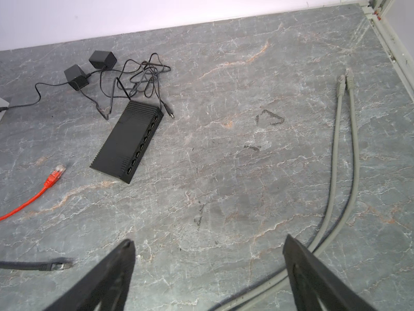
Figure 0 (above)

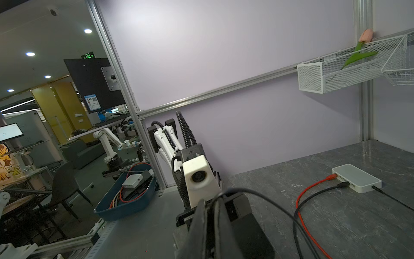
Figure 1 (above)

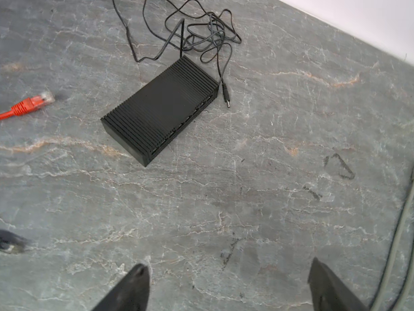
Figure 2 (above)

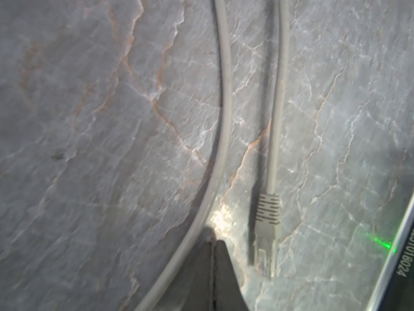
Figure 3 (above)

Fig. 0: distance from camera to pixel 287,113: 30.9cm
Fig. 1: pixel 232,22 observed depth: 59.5cm
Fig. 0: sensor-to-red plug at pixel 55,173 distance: 32.2cm
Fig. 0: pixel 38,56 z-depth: 51.2cm
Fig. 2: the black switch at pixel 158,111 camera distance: 28.2cm
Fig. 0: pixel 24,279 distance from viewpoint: 27.3cm
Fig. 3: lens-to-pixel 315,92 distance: 12.2cm
